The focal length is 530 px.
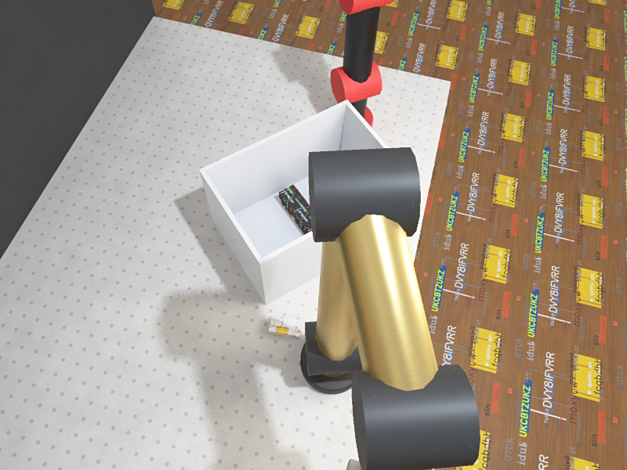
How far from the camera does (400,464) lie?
0.525 meters

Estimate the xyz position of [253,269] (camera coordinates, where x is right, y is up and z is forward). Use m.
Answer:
(-0.127, -0.072, 1.112)

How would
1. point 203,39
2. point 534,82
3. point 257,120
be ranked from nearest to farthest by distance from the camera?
point 257,120, point 203,39, point 534,82

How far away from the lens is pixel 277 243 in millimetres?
1280

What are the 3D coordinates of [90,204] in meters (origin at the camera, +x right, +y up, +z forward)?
(-0.559, 0.076, 1.321)

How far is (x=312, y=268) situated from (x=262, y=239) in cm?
16.8

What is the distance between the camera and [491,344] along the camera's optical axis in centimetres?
182.1

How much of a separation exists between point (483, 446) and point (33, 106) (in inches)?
62.56

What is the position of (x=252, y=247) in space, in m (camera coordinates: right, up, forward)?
(-0.119, -0.024, 1.030)

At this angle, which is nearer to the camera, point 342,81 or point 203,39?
point 342,81

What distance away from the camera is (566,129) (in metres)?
2.290

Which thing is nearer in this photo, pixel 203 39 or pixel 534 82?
pixel 203 39

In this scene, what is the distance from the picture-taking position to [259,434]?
3.522ft

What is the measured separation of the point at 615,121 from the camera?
91.37 inches

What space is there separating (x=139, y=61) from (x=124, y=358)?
0.893 m

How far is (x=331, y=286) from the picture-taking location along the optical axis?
741 mm

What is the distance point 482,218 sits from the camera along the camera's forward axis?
2063 millimetres

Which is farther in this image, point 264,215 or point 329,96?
point 329,96

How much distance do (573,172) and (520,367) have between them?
89.3 cm

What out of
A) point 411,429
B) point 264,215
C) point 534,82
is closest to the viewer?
point 411,429

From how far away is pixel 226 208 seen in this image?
1.070 meters

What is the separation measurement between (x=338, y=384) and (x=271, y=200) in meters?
0.492

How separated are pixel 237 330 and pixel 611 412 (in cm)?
131.9
